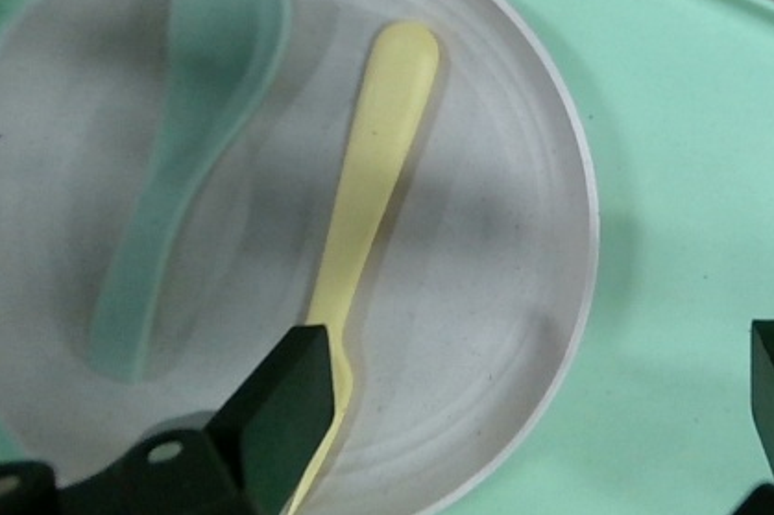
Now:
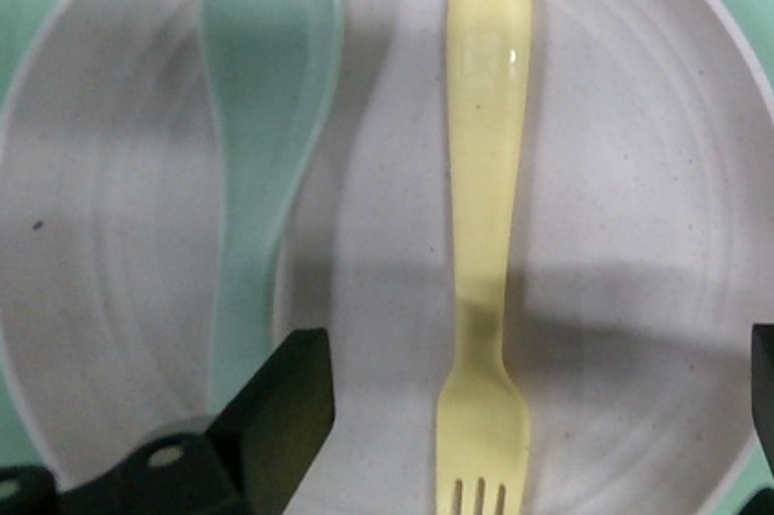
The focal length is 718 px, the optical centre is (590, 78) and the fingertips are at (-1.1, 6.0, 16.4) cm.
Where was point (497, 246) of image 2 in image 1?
[362, 245]
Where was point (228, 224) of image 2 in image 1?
[151, 175]
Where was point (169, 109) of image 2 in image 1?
[128, 70]
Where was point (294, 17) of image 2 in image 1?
[247, 30]
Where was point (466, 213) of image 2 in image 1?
[343, 212]
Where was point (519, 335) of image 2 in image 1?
[361, 319]
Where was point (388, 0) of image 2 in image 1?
[328, 29]
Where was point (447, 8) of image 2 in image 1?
[373, 48]
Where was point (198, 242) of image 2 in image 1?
[123, 180]
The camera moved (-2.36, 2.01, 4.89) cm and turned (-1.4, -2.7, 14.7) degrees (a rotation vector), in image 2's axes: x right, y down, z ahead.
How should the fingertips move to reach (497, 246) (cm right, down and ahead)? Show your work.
In image 1: (362, 245)
Lens distortion: small
Corrected for the turn = (362, 245) rotated by (1.4, 2.7, -14.7) degrees = (446, 272)
Disparity in x = 446 - 497 = -51 px
Pixels from centre = 446 - 590 = -144 px
Depth = (focal length * move right - pixels from centre * move ahead) / disparity = (718 * (-2.36) - (-144) * 4.89) / (-51) = (-1694.48 - (-704.16)) / (-51) = -990.32 / (-51) = 19.4 cm
Right of the camera = (x - centre x) * depth / focal length = (497 - 590) * 19.4 / 718 = -2.5 cm
Down from the camera = (y - centre y) * depth / focal length = (246 - 78) * 19.4 / 718 = 4.5 cm
Offset = (right, down, depth) - fingertips = (-2.5, 4.5, 19.4) - (-1.1, 6.0, 16.4) = (-1.4, -1.5, 3.0) cm
Between the fingers? no
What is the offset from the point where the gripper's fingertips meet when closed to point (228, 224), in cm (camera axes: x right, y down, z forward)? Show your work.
In image 1: (151, 175)
Lens distortion: small
Corrected for the turn = (151, 175) rotated by (1.4, 2.7, -14.7) degrees = (233, 256)
Disparity in y = 256 - 224 = 32 px
Pixels from centre = 256 - 78 = 178 px
Depth = (focal length * move down - pixels from centre * move ahead) / disparity = (718 * 2.01 - 178 * 4.89) / 32 = (1443.18 - 870.42) / 32 = 572.76 / 32 = 17.9 cm
Right of the camera ≈ -9.2 cm
Down from the camera ≈ 3.7 cm
Offset = (right, down, depth) - fingertips = (-9.2, 3.7, 17.9) - (-1.1, 6.0, 16.4) = (-8.1, -2.3, 1.5) cm
Between the fingers? no
